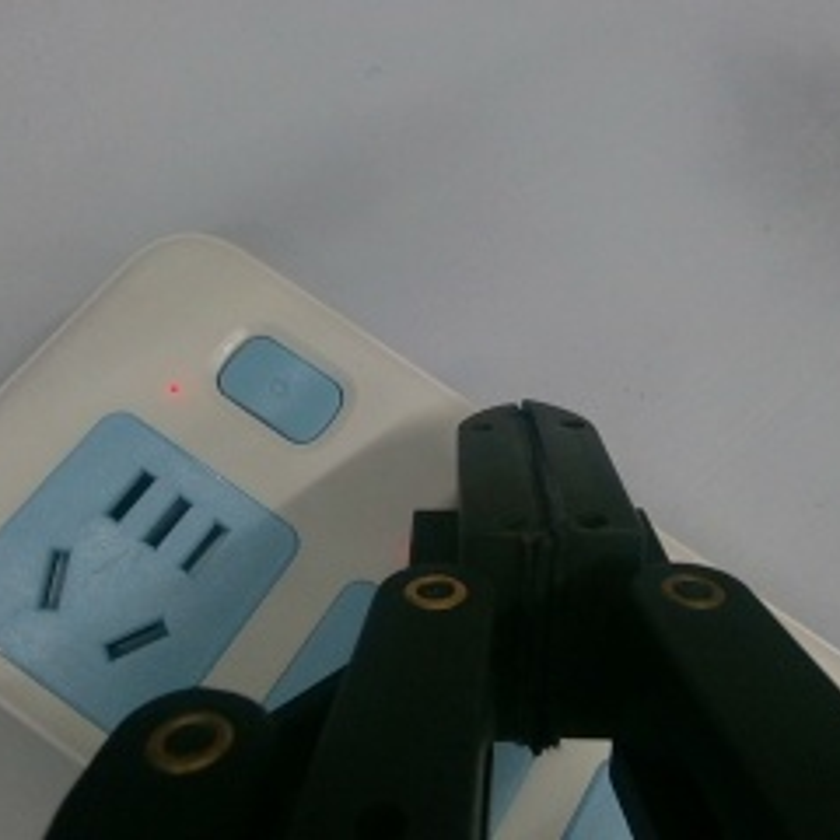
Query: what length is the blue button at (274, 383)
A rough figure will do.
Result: 2 centimetres
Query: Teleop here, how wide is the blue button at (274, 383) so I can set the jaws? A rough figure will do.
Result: 1 centimetre
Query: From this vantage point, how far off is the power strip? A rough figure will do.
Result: 10 centimetres
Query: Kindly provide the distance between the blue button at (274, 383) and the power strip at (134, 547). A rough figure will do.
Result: 3 centimetres
